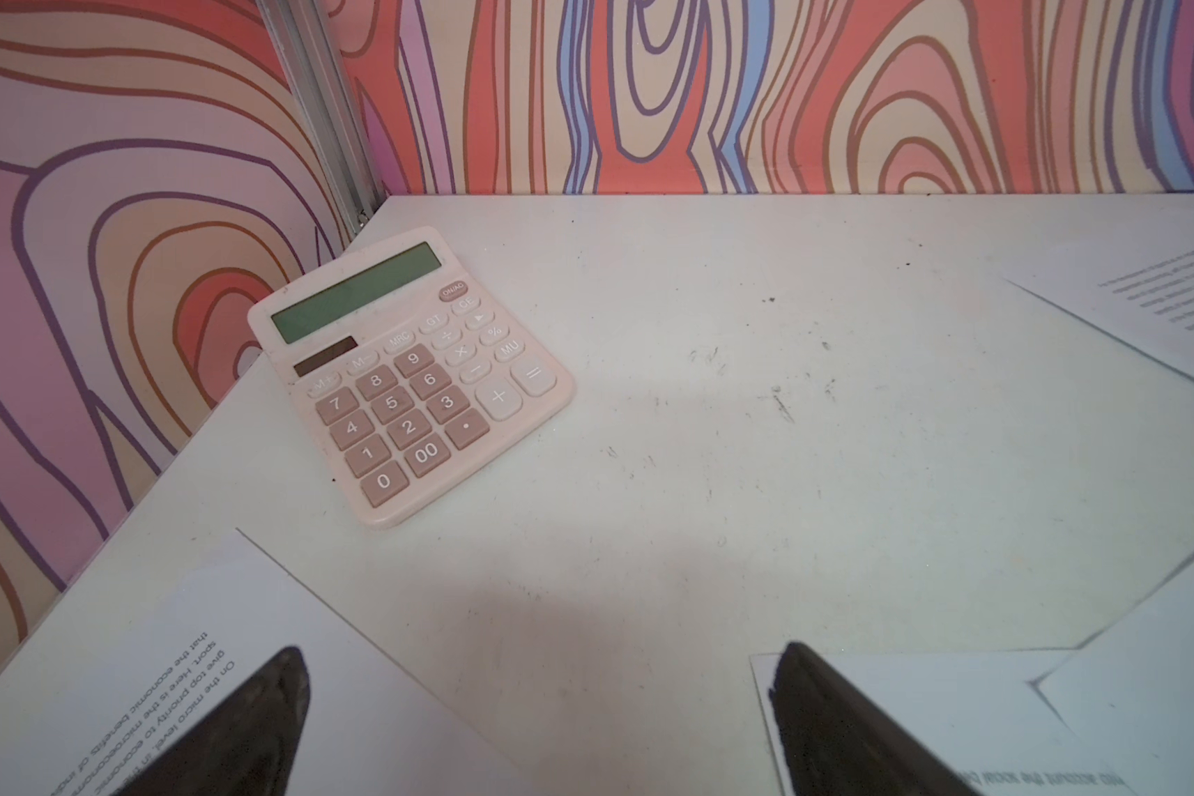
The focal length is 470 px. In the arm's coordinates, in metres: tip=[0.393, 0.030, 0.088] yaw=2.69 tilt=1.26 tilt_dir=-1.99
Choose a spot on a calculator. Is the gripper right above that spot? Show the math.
Calculator: pixel (406, 374)
Spot straight below the gripper: (552, 767)
Gap right in the picture ≈ -0.070 m
Gap up in the picture ≈ 0.153 m
Picture right, in the arm's axes = (cos(yaw), sin(yaw)) = (cos(2.69), sin(2.69)) = (-0.900, 0.436)
Picture up, in the arm's axes = (-sin(yaw), cos(yaw)) = (-0.436, -0.900)
Move = gap right × picture right + gap up × picture up = -0.070 × (-0.900, 0.436) + 0.153 × (-0.436, -0.900) = (-0.004, -0.168) m
Target = tip + move = (0.393, 0.030) + (-0.004, -0.168) = (0.389, -0.138) m
Length of the move = √((-0.004)² + (-0.168)²) = 0.168 m
Lined up (within 0.02 m)? 0.168 ≥ 0.02, so no
